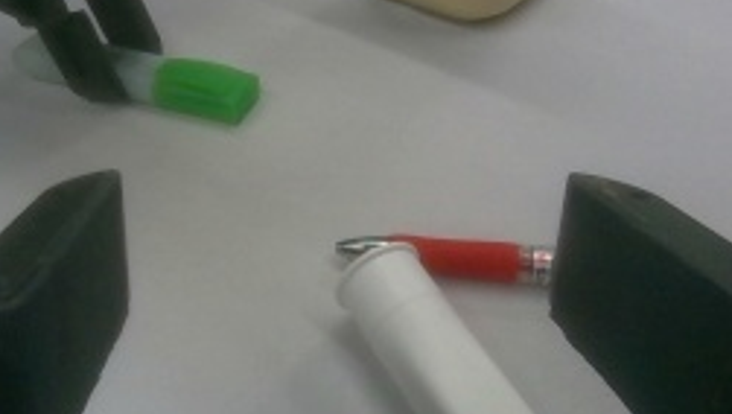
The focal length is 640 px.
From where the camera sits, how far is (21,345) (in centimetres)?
6.0

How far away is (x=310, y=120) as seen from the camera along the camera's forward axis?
256 millimetres

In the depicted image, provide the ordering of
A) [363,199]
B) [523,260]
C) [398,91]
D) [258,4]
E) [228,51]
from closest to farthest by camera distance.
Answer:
[523,260] → [363,199] → [398,91] → [228,51] → [258,4]

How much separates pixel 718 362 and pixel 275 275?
14.2 centimetres

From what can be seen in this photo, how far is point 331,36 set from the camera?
0.983 feet

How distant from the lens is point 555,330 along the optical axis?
7.52 inches

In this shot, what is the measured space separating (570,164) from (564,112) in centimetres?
3.1

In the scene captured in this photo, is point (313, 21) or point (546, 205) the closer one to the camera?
point (546, 205)

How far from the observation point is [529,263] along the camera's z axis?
7.74 inches

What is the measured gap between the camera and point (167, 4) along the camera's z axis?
1.052 feet

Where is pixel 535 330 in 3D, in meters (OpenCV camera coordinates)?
(0.047, 0.035, 0.191)

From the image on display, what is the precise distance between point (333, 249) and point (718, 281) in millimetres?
142

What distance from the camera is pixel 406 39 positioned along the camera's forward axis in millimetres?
297

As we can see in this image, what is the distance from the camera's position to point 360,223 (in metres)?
0.218

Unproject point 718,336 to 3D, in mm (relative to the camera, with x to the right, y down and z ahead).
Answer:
(39, 14, 77)

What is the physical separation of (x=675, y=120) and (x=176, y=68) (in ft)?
0.648

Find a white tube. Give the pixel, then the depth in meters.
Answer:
(459, 392), 0.157 meters

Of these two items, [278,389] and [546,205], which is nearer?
[278,389]
